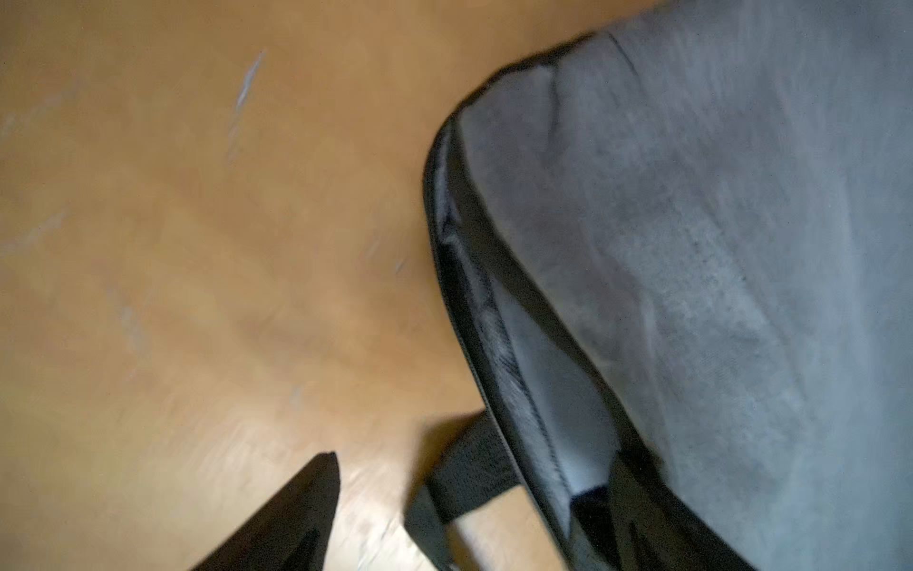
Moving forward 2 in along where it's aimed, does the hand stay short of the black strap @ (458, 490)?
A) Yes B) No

B

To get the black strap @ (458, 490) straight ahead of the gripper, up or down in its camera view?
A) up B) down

B

